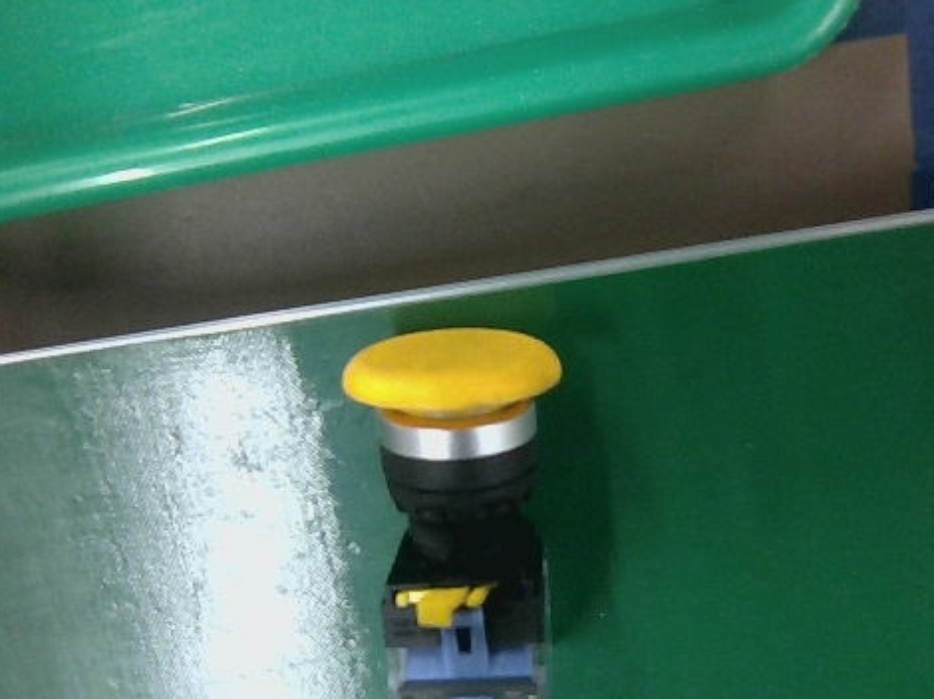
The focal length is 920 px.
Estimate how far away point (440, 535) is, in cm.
17.3
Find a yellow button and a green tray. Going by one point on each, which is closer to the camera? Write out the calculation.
Yellow button: at (456, 372), depth ≈ 16.2 cm
Green tray: at (64, 104), depth ≈ 23.7 cm
Compare the depths: 16.2 < 23.7
Answer: yellow button
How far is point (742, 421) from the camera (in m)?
0.189
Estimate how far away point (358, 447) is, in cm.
19.1
